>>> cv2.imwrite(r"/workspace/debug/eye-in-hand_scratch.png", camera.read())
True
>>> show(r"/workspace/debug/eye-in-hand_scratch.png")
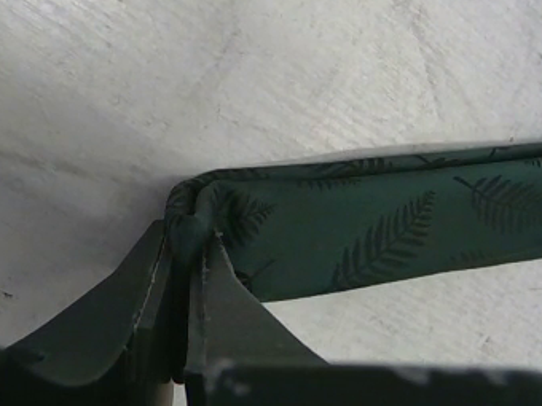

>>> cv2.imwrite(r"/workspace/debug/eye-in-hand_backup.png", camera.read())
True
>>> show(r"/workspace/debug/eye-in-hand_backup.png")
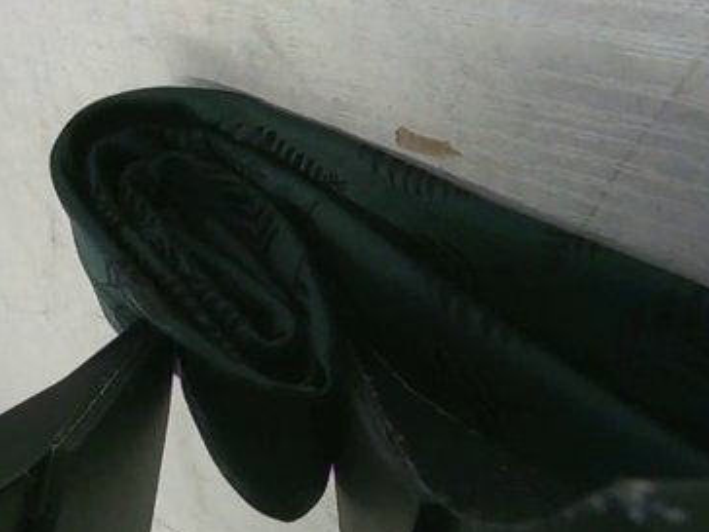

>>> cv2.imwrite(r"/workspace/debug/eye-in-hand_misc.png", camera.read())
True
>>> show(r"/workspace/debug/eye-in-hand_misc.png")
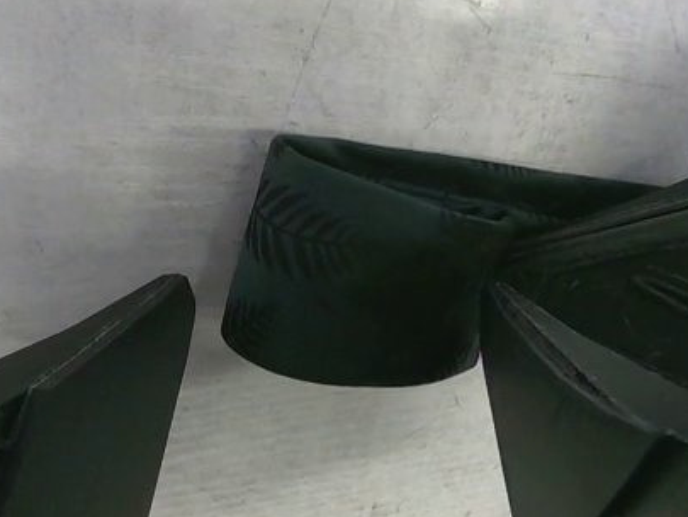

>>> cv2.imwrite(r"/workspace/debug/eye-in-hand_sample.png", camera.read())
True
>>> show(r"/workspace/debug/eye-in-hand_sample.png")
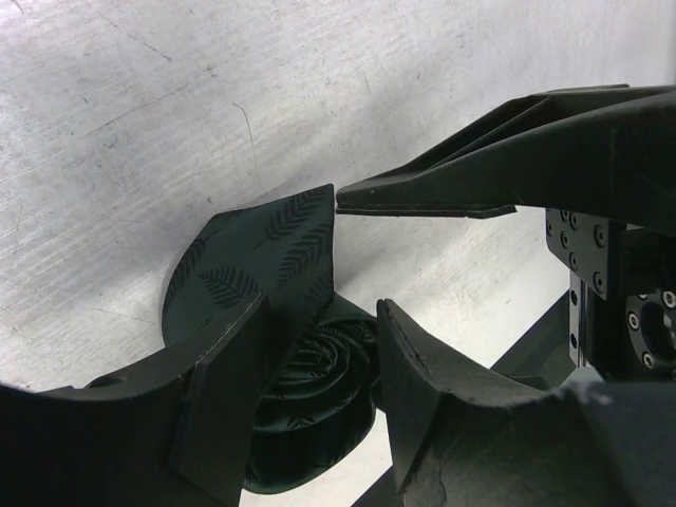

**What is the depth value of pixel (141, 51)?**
Roughly 153 mm

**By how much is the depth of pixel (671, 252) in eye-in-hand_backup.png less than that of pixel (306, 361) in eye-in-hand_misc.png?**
38 mm

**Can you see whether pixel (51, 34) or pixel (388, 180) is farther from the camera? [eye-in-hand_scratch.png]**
Pixel (388, 180)

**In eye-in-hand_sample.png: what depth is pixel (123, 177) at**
Roughly 164 mm

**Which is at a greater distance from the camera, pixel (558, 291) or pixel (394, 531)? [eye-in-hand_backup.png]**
Pixel (558, 291)

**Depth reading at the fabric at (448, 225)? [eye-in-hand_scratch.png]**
Roughly 196 mm

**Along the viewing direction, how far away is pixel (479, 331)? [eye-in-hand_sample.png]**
Roughly 347 mm

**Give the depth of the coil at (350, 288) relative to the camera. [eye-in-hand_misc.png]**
Roughly 137 mm

